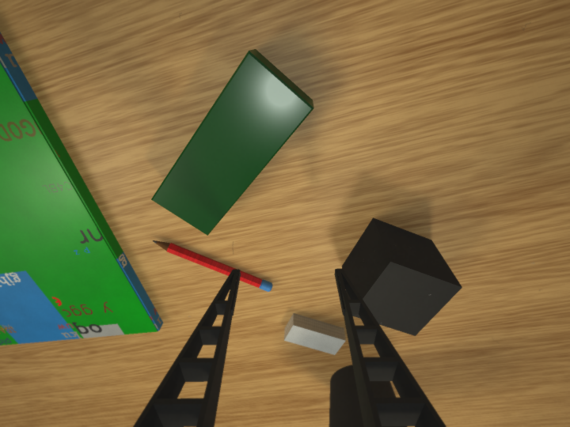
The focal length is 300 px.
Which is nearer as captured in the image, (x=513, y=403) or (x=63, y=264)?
(x=63, y=264)

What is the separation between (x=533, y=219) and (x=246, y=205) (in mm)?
184

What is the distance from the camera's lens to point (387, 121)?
0.17 metres

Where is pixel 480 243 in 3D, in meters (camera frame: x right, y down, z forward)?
(0.132, 0.021, 0.203)

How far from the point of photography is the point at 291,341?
0.802ft

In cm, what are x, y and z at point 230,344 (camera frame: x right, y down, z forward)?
(-4.9, 11.7, 26.9)

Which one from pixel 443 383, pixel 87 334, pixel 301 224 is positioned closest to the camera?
pixel 301 224

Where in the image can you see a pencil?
(214,265)

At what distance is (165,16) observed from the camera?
0.14 m

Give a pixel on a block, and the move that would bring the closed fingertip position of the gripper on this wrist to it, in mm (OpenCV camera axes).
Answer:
(314,334), offset (22, 64, 76)

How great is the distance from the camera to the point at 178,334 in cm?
26.6

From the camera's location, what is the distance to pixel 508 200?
0.19 m

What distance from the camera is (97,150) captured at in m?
0.18

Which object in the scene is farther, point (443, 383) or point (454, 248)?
point (443, 383)

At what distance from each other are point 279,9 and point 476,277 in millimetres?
216

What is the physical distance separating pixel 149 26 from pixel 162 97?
0.109 ft

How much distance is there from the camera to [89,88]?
164 mm

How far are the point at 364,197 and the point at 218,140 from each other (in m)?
0.10

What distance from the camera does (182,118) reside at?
17.0cm
